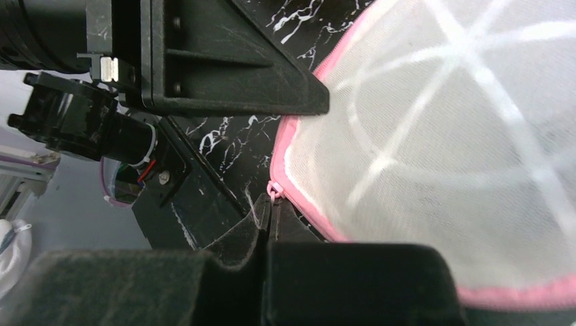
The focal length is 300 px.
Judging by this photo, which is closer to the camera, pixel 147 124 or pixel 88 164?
pixel 147 124

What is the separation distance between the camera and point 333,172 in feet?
0.398

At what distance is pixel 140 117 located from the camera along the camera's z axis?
1.495 ft

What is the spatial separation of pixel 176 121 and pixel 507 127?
0.399 metres

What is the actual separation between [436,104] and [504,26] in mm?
31

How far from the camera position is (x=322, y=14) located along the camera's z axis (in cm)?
32.3

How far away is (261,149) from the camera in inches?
12.40

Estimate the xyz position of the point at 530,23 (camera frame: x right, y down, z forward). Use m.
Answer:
(0.075, -0.044, 0.090)

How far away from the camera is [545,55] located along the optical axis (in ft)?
0.285

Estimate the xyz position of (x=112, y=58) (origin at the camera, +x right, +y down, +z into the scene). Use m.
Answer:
(-0.070, -0.043, 0.116)

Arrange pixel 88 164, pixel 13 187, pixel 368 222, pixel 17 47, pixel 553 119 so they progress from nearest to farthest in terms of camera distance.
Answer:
pixel 553 119 < pixel 368 222 < pixel 17 47 < pixel 88 164 < pixel 13 187

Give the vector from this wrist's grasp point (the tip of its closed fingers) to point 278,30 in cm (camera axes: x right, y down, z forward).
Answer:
(-0.5, -18.1, 20.5)

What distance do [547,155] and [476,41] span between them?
0.042 metres

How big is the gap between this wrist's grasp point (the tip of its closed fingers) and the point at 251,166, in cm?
17.1

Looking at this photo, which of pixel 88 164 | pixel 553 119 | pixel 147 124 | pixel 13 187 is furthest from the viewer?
pixel 13 187

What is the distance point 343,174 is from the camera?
118 mm

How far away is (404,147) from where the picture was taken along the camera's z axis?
4.14 inches

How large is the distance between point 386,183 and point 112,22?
0.404 feet

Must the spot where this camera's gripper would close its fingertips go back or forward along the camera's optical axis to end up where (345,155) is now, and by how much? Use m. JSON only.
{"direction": "back", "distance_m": 0.030}

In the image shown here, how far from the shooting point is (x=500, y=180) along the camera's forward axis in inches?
3.54

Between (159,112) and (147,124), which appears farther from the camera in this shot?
(147,124)

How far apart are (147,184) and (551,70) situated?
1.396 feet

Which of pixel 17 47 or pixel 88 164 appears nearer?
pixel 17 47

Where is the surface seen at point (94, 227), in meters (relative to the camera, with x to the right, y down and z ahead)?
(-0.305, 0.096, 0.459)

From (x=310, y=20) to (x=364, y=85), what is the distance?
247 mm

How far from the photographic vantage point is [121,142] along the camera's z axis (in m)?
0.371

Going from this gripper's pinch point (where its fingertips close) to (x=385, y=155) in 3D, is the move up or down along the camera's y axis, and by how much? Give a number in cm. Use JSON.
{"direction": "up", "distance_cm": 2.1}
